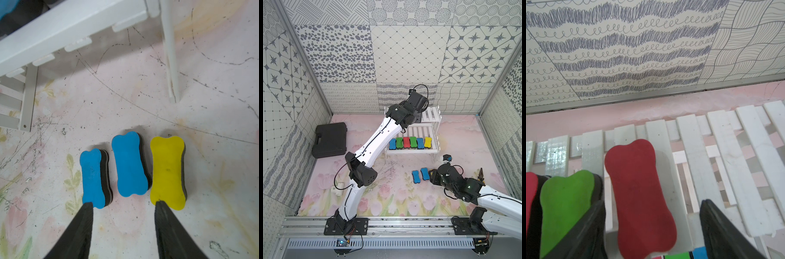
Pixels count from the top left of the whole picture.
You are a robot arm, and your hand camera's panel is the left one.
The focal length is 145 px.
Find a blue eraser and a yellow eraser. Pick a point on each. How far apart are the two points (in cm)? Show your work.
Blue eraser: at (94, 177), depth ≈ 19.3 cm
Yellow eraser: at (167, 172), depth ≈ 15.6 cm
Offset across the image ≈ 8.7 cm
Depth offset = 19.3 - 15.6 = 3.7 cm
Straight-line distance = √(offset across the image² + depth offset²) = √(8.7² + 3.7²) = 9.5 cm
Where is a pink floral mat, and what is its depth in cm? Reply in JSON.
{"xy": [230, 89], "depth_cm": 16.6}
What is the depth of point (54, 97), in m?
0.29
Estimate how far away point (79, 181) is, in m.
0.22
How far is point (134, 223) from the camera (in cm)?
17.9
